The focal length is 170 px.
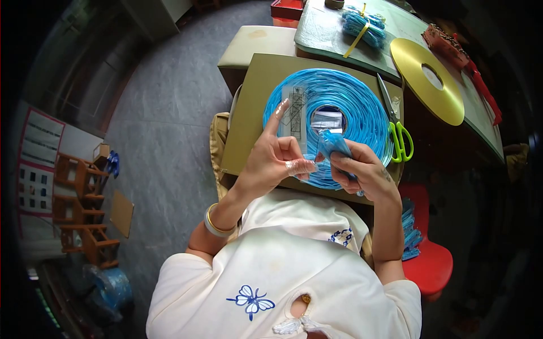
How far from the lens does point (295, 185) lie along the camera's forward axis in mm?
403

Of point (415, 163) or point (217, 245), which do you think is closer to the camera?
point (217, 245)

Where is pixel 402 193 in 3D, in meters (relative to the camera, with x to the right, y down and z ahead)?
(0.811, 0.122, 0.884)

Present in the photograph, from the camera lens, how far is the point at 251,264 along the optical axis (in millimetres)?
200

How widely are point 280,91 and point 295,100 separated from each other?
44 mm

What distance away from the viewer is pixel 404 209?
53.4cm

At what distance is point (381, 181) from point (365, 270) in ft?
0.438

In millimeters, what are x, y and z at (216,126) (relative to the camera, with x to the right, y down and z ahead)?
(-152, -124, 421)

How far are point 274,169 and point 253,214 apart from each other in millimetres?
196

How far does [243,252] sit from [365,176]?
190 millimetres

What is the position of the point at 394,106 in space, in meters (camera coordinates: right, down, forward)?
(0.332, -0.189, 0.375)

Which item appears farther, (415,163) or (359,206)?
(415,163)

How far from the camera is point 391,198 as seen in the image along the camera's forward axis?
0.200 metres

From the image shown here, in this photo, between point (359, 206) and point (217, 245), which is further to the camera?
point (359, 206)

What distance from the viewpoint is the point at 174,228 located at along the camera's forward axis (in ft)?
3.115

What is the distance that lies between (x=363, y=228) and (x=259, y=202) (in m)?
0.258

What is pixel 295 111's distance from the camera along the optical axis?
0.358 m

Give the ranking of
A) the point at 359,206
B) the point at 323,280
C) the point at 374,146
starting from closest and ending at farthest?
the point at 323,280 → the point at 374,146 → the point at 359,206

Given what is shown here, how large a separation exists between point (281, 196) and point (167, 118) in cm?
121.0

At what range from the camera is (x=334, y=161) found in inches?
8.64

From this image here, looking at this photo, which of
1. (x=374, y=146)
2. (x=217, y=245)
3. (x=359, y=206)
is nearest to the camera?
(x=217, y=245)

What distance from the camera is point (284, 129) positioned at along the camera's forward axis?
1.183ft

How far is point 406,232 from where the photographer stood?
478 mm
